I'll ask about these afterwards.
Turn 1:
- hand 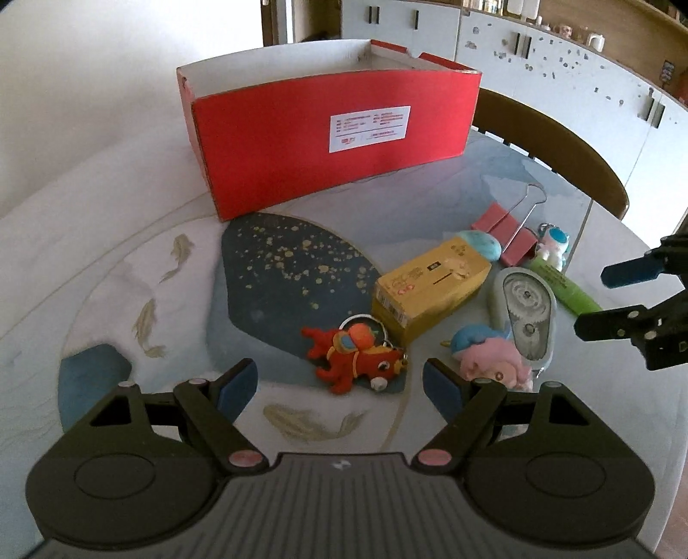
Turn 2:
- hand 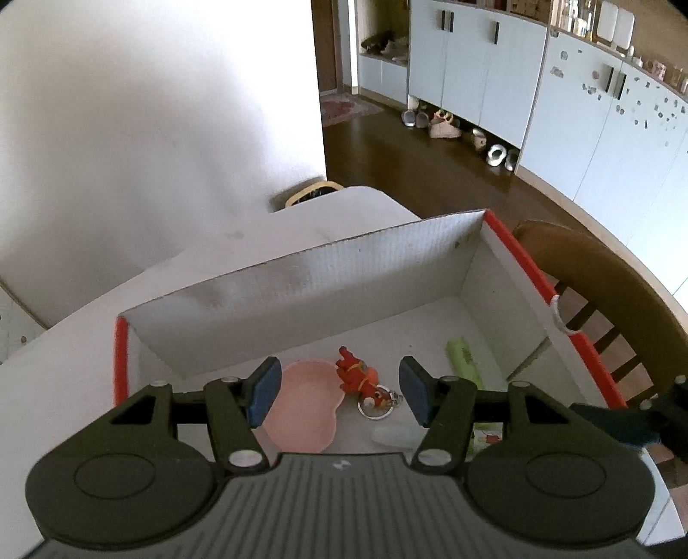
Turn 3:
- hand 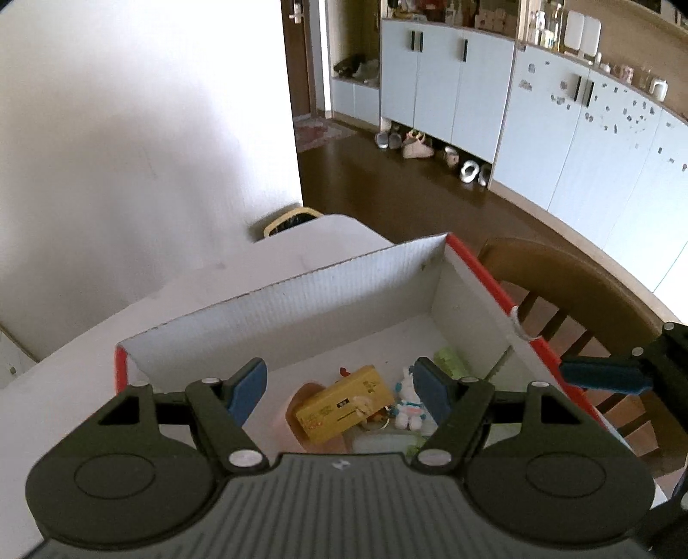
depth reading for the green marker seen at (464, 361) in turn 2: 25.2 cm
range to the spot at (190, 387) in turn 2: 25.0 cm
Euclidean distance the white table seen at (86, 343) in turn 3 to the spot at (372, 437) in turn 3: 35.8 cm
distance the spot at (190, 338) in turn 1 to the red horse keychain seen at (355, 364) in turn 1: 10.2 cm
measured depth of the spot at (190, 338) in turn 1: 18.2 cm
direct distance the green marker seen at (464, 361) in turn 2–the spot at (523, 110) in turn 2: 178.0 cm
